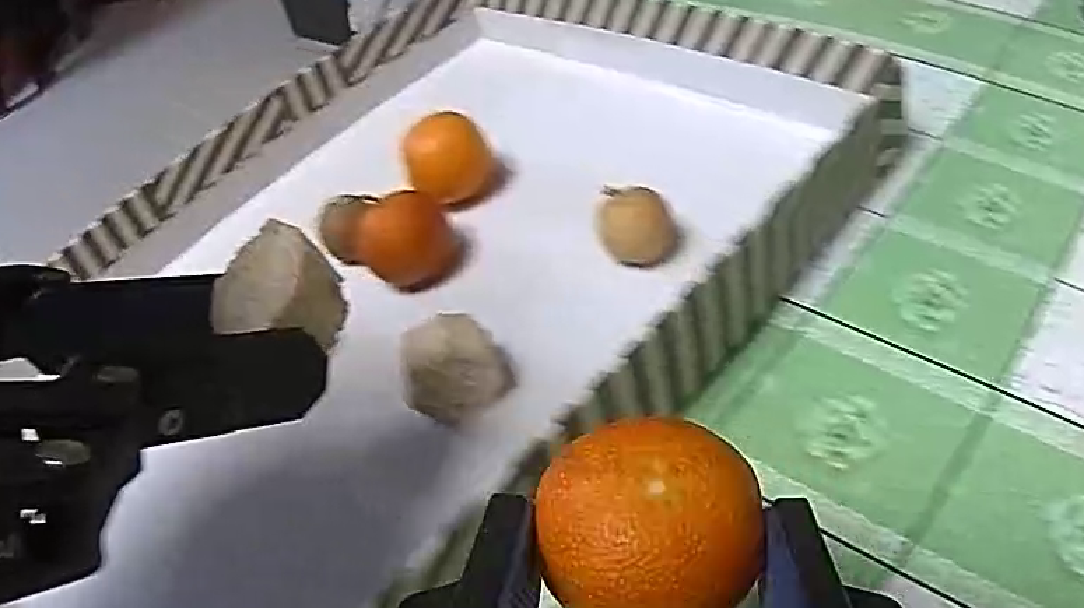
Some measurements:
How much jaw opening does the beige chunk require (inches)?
about 1.2 inches
